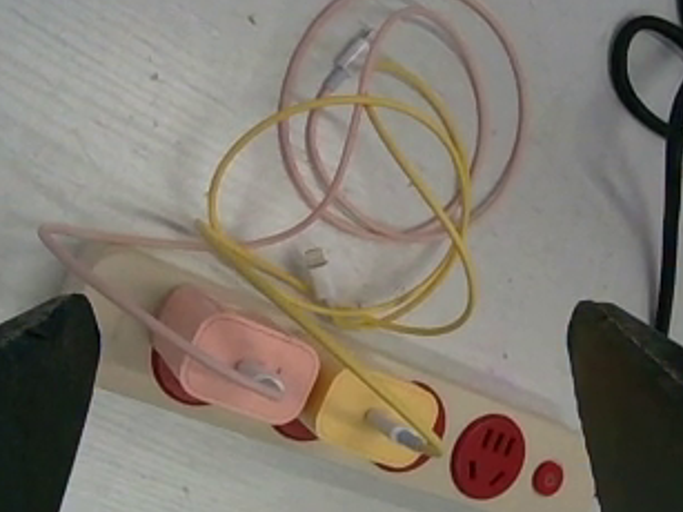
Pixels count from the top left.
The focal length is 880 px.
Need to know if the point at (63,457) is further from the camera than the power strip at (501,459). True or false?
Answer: False
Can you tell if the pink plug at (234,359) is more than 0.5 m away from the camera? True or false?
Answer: False
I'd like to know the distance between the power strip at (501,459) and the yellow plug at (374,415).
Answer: 0.111 m
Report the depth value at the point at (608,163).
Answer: 0.414 m
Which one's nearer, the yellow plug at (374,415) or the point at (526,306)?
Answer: The yellow plug at (374,415)
